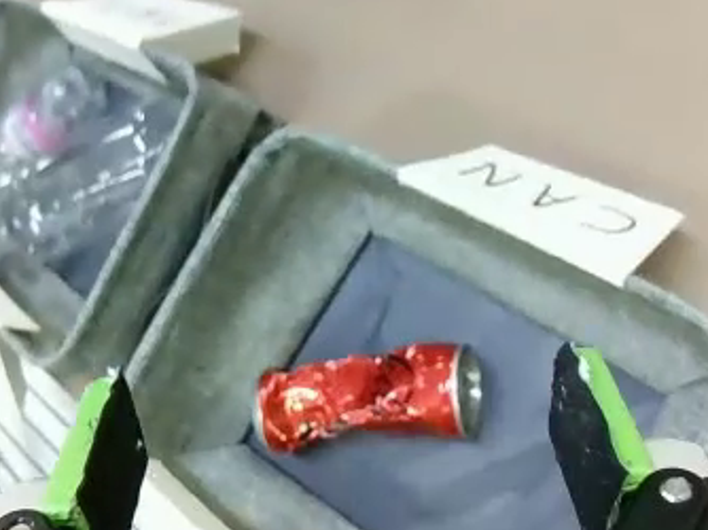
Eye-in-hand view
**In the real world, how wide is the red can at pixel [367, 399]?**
44 mm

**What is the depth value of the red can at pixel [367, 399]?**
419 mm

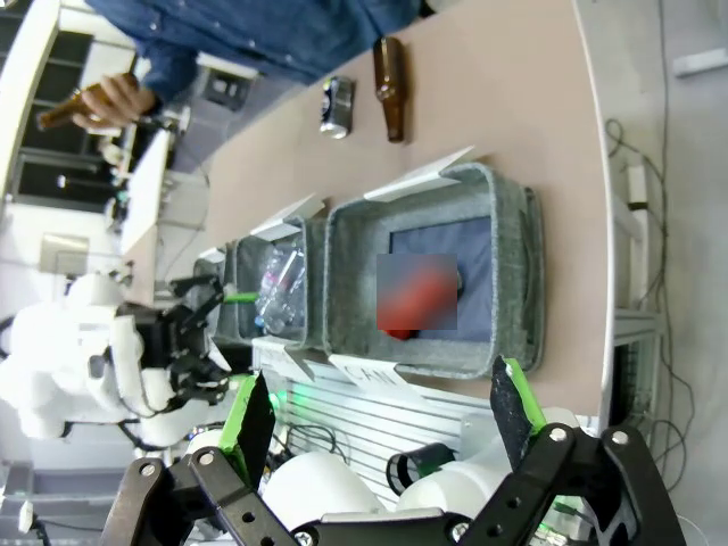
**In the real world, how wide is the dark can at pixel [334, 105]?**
58 mm

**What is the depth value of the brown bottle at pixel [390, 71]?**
605 mm

